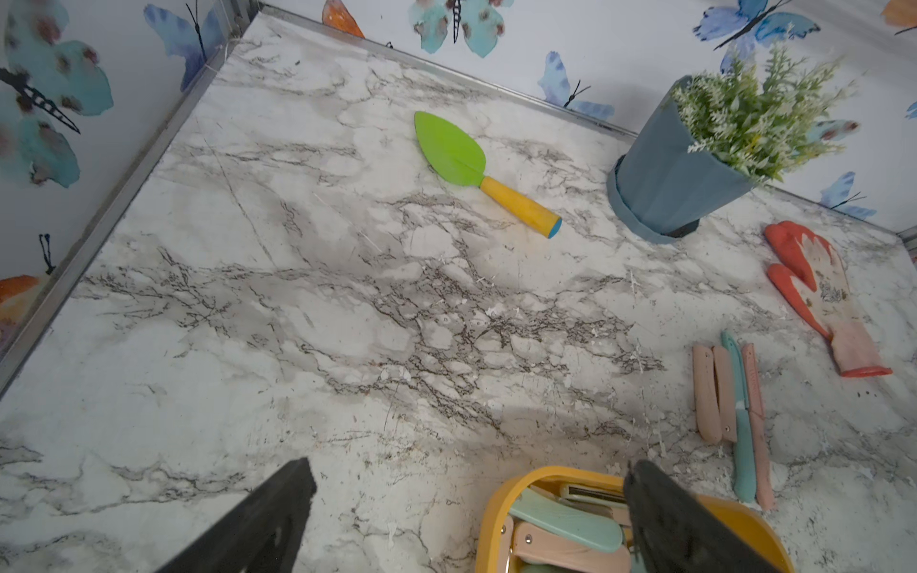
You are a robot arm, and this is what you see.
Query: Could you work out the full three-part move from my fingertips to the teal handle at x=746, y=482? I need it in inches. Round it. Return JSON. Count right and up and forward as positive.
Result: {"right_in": 11, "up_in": -9, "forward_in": 6}
